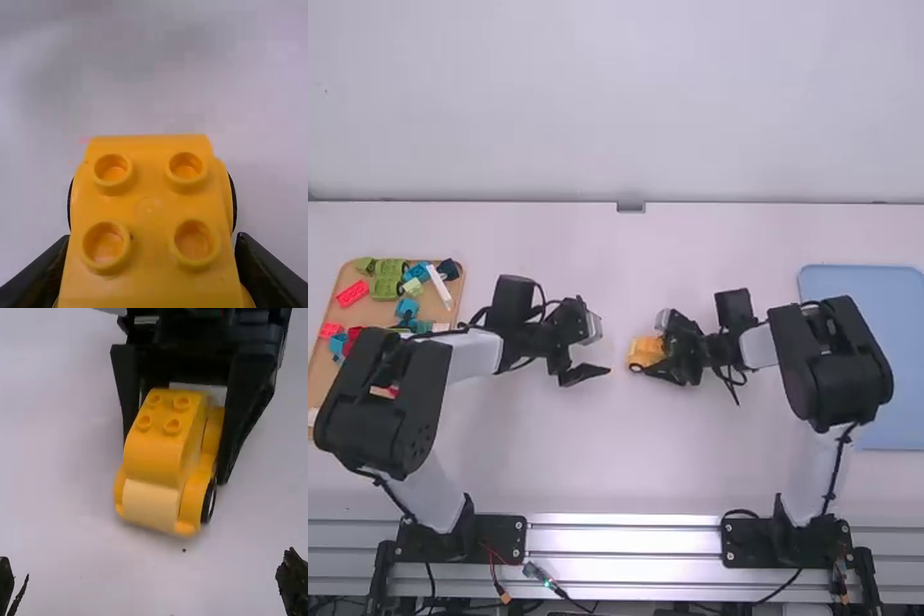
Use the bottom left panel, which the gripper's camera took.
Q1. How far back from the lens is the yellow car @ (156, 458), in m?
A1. 0.136 m

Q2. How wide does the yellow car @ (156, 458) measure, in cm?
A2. 5.5 cm

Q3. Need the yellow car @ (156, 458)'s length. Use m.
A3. 0.081 m

